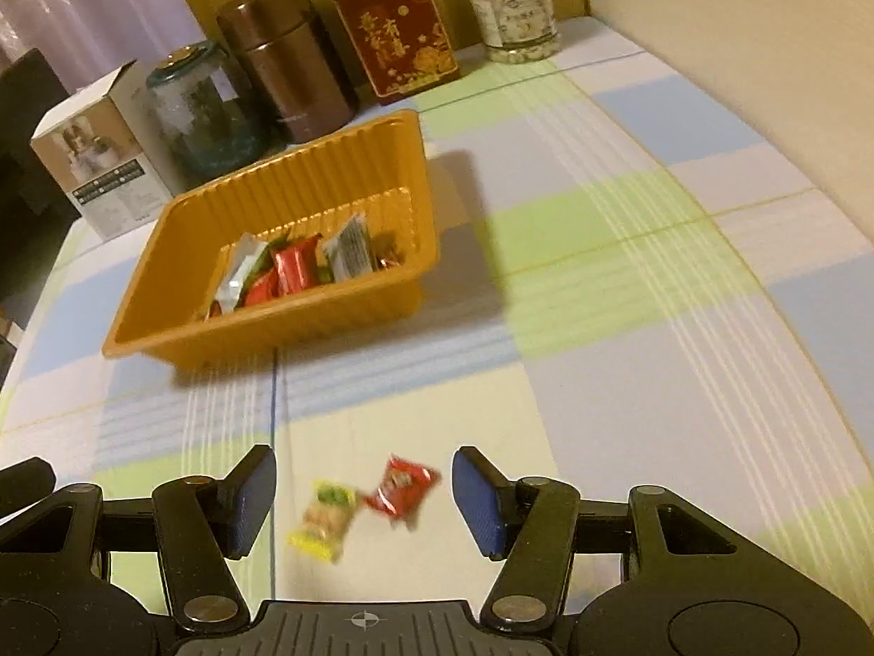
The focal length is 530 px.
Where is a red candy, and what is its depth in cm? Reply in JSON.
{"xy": [406, 484], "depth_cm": 28.1}
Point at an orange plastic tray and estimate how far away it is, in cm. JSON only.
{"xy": [371, 166], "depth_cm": 46.7}
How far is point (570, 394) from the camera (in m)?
0.29
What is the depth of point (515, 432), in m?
0.29
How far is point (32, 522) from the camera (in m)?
0.07
